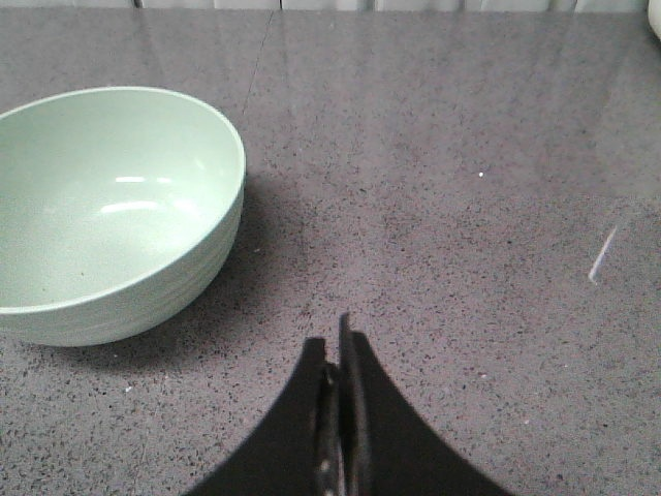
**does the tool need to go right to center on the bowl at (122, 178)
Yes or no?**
no

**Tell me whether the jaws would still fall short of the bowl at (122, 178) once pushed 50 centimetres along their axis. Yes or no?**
no

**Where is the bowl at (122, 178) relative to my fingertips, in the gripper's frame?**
left: 16.4 centimetres, down: 2.6 centimetres, forward: 28.8 centimetres

